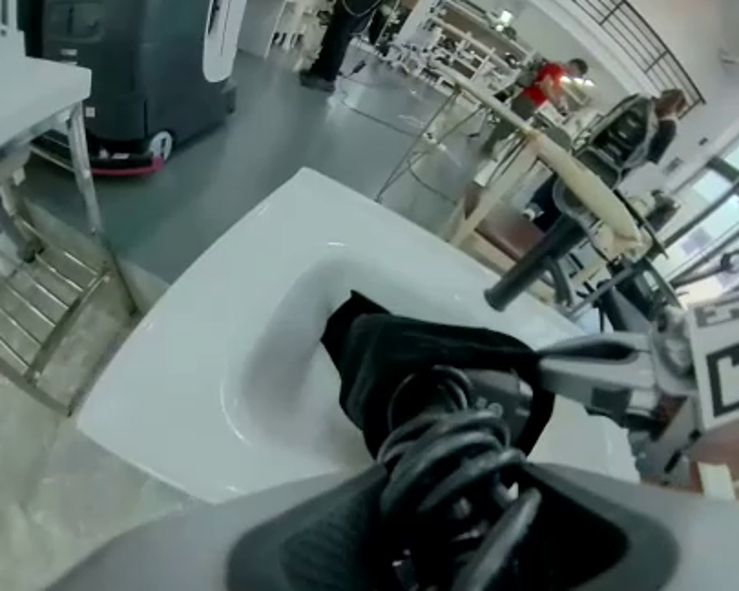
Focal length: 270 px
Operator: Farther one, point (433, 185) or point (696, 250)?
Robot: point (696, 250)
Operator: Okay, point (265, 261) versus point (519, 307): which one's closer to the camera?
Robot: point (265, 261)
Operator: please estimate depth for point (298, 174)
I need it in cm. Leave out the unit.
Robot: 40.8
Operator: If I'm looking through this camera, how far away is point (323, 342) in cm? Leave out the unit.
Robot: 36.8
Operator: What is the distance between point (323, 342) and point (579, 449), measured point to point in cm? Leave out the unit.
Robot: 45.3
